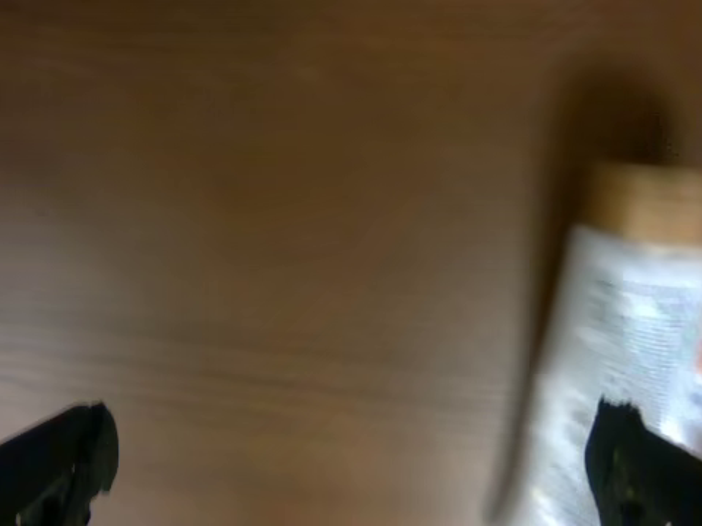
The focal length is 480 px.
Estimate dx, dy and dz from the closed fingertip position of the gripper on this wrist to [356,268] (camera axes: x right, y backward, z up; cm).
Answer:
(0.5, -13.2, 3.2)

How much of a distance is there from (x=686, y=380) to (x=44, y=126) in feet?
1.06

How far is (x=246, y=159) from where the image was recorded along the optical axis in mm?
217

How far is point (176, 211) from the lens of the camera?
22.6 centimetres

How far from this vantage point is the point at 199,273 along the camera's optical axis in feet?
0.77

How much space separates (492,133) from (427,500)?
0.19 metres

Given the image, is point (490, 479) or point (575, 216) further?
point (490, 479)

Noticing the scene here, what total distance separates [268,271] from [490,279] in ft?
0.35

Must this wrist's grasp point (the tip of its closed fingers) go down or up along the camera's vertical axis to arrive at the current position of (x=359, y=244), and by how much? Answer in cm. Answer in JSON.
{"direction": "up", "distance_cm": 4.3}

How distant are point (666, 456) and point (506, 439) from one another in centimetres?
18.6

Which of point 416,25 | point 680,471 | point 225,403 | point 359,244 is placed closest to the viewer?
point 680,471

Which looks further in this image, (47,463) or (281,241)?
(281,241)

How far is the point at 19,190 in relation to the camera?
22.8cm

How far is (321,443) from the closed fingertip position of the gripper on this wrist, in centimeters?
17.2

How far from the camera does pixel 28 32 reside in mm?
208

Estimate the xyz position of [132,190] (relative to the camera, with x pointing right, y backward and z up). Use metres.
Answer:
(-0.105, -0.224, 0.035)

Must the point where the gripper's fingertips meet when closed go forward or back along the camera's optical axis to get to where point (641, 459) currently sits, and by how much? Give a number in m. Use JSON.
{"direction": "back", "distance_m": 0.018}

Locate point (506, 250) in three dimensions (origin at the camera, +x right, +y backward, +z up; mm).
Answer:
(71, -219, 6)

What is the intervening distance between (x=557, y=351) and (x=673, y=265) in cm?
6.2

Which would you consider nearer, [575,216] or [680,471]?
[680,471]

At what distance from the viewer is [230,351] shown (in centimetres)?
24.4

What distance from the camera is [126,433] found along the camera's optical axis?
26.2 cm

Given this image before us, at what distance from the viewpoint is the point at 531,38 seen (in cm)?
19.5

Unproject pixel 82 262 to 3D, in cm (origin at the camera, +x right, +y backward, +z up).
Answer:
(-13.6, -23.6, 0.0)

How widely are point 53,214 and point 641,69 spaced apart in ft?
0.90

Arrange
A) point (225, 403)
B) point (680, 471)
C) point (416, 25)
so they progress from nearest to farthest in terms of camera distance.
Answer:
1. point (680, 471)
2. point (416, 25)
3. point (225, 403)

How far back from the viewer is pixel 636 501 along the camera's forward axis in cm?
8.0
